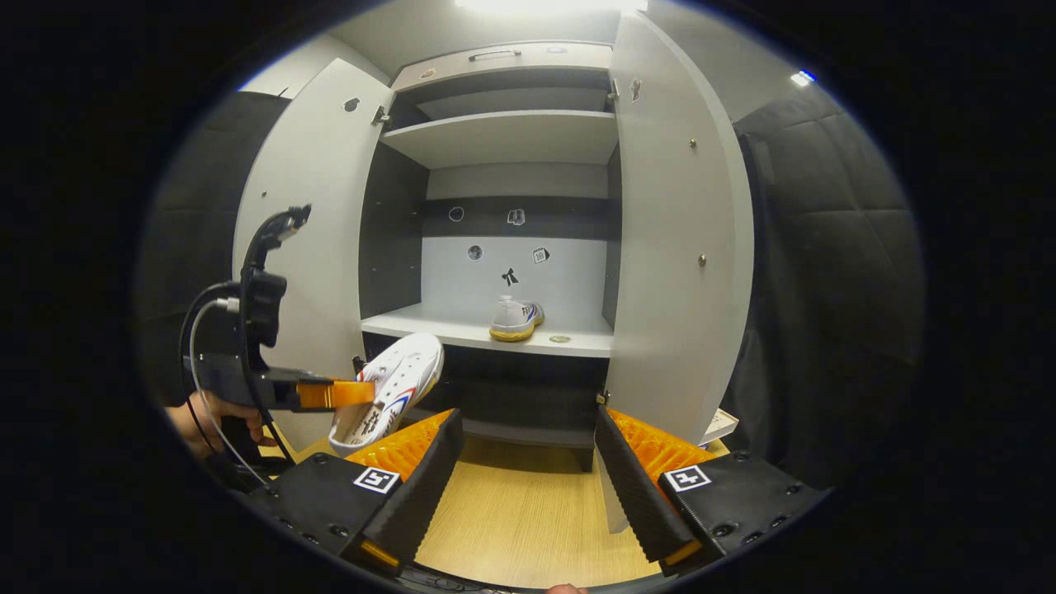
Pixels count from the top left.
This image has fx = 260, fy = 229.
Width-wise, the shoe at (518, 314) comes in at 6.6 cm.
